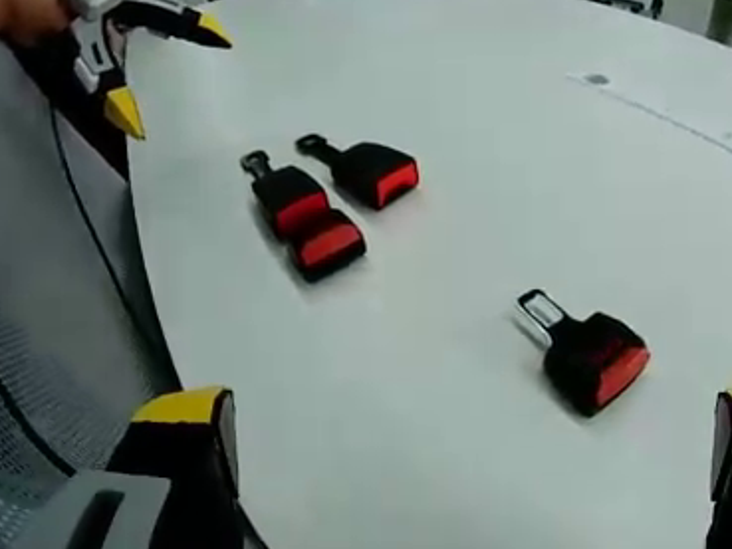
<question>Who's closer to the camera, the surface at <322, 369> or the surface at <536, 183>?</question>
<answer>The surface at <322, 369></answer>
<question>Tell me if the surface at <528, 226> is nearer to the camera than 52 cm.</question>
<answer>Yes</answer>
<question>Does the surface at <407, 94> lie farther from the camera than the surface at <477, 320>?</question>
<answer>Yes</answer>
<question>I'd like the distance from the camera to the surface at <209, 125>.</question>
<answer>Around 54.2 cm</answer>
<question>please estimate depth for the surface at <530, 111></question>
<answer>Around 48.2 cm</answer>
